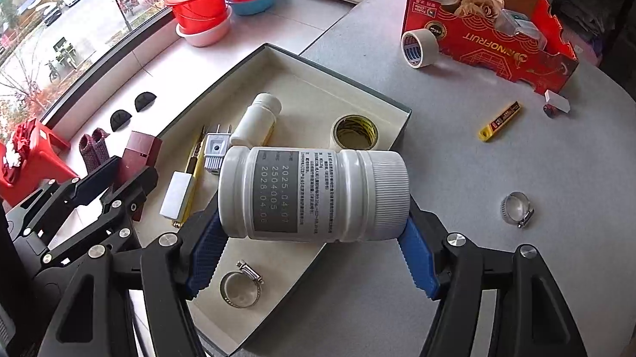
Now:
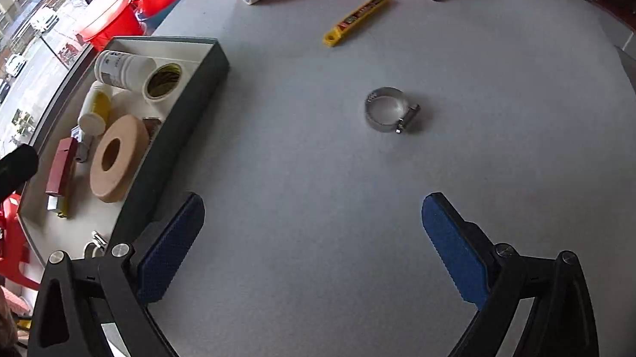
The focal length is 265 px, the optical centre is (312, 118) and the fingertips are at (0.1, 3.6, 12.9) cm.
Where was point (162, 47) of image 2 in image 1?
[349, 91]
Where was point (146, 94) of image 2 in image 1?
[335, 138]
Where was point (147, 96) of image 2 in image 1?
[336, 141]
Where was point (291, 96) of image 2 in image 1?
[455, 178]
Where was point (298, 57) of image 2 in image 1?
[459, 142]
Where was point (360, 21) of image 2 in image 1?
[504, 124]
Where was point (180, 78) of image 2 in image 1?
[374, 136]
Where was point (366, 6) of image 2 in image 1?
[508, 110]
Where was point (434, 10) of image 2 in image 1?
[547, 125]
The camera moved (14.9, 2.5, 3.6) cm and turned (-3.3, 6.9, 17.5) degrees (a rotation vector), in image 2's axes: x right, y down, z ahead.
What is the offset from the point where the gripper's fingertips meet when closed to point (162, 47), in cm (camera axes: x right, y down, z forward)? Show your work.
In image 1: (349, 91)
Lens distortion: too large to triangulate
Depth: about 26.6 cm
Right of the camera: about -17.6 cm
Down from the camera: about -8.3 cm
From the fingertips = (right, down, depth) - fingertips = (-17.6, -8.3, 26.6) - (0.1, 3.6, 12.9) = (-17.7, -11.9, 13.7) cm
Would closing now pinch that exact spot? no
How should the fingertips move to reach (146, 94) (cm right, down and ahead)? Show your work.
In image 1: (335, 138)
Lens distortion: too large to triangulate
Depth: about 21.0 cm
Right of the camera: about -15.4 cm
Down from the camera: about -2.2 cm
From the fingertips = (right, down, depth) - fingertips = (-15.4, -2.2, 21.0) - (0.1, 3.6, 12.9) = (-15.5, -5.8, 8.1) cm
Would closing now pinch that exact spot? no
